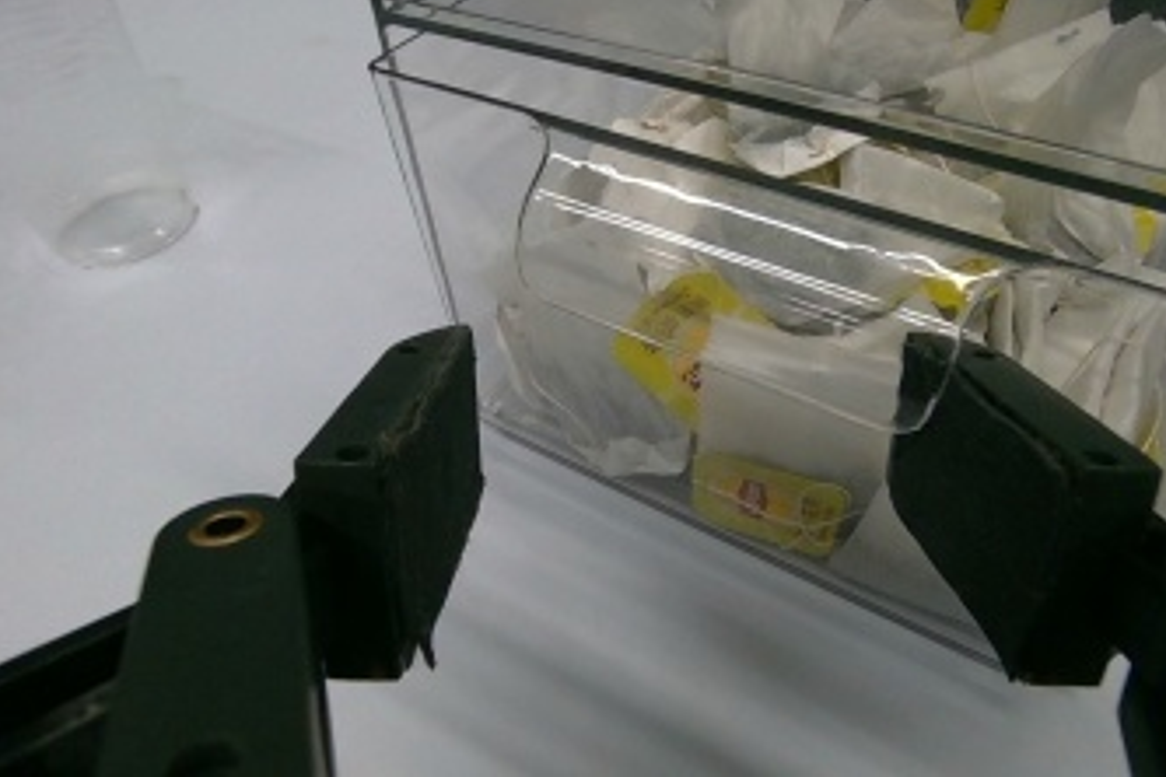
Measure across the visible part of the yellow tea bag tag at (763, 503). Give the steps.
True size: about 3.1 cm
Opposite edges: (696, 484), (837, 524)
Size in the image = sqrt((837 - 696)^2 + (524 - 484)^2) = 147 px
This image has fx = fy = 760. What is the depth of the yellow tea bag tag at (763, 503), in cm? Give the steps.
Depth = focal length * true size / size in the image = 760 * 3.1 / 147 = 16.0 cm
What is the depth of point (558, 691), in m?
0.161
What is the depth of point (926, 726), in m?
0.153
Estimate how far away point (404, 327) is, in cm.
23.3
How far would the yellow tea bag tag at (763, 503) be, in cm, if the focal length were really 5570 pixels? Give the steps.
Depth = focal length * true size / size in the image = 5570 * 3.1 / 147 = 117.5 cm
